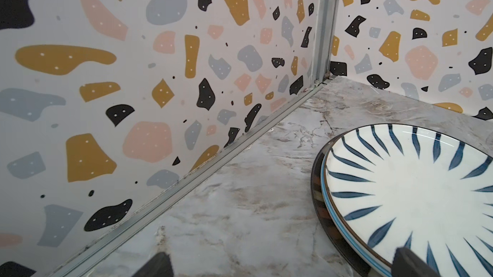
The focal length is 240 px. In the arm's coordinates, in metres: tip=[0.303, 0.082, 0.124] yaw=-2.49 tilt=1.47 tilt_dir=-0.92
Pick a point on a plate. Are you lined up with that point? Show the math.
Plate: pixel (415, 191)
Spot straight below the gripper: below the picture
Error right in the picture: about 0.144 m
Error up in the picture: about 0.121 m
Picture right, in the arm's axes = (cos(yaw), sin(yaw)) = (cos(-2.49), sin(-2.49)) = (-0.795, -0.606)
Picture up, in the arm's axes = (-sin(yaw), cos(yaw)) = (0.606, -0.795)
Move = error right * picture right + error up * picture up = 0.144 * (-0.795, -0.606) + 0.121 * (0.606, -0.795) = (-0.041, -0.183) m
Target = tip + move = (0.303, 0.082) + (-0.041, -0.183) = (0.262, -0.101) m
Length of the move = sqrt((-0.041)^2 + (-0.183)^2) = 0.188 m
Lined up (within 0.02 m)? 0.188 >= 0.02, so no
